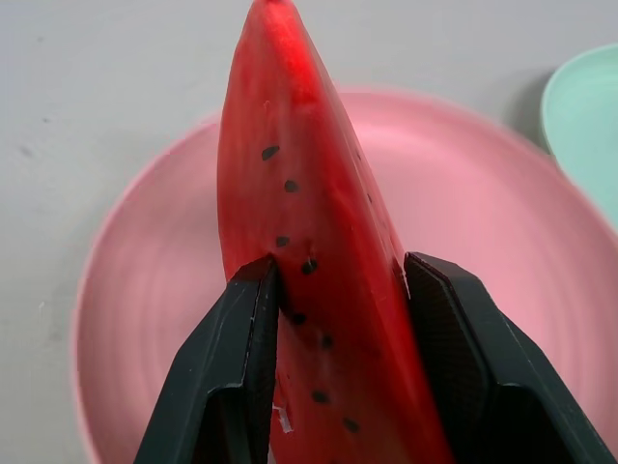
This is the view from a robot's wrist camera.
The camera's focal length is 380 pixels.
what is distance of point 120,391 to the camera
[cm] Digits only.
13.0

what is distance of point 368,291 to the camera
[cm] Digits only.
7.3

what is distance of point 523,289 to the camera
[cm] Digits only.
16.4

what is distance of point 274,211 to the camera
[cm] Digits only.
9.4

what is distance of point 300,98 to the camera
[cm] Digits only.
8.3

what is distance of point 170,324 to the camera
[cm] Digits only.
15.3

